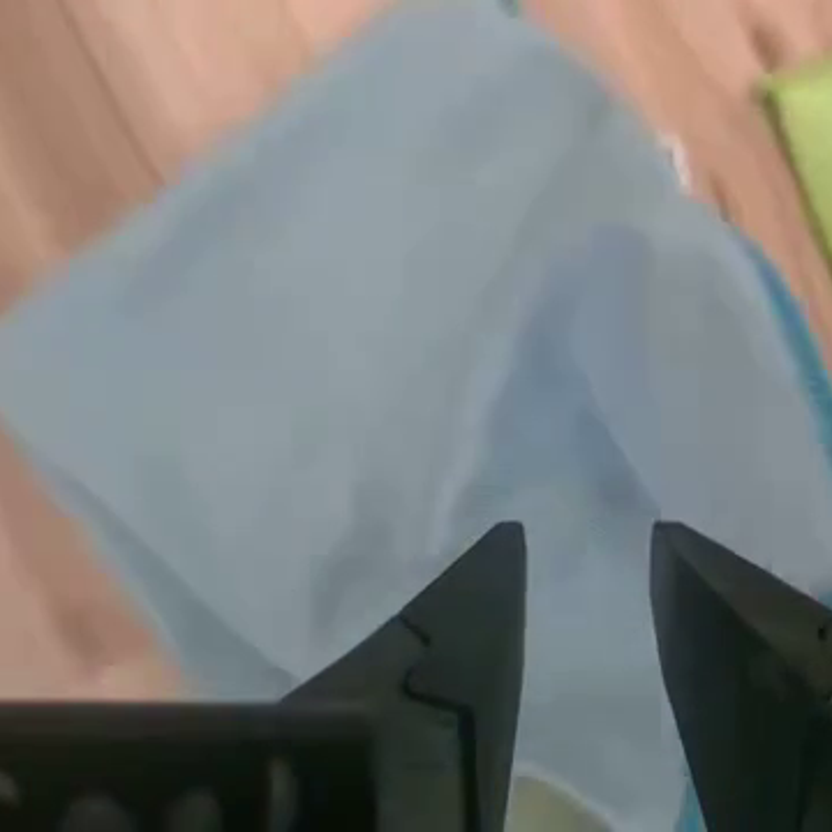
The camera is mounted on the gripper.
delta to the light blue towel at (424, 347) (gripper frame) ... left by 36 mm; up by 1 mm; forward by 109 mm
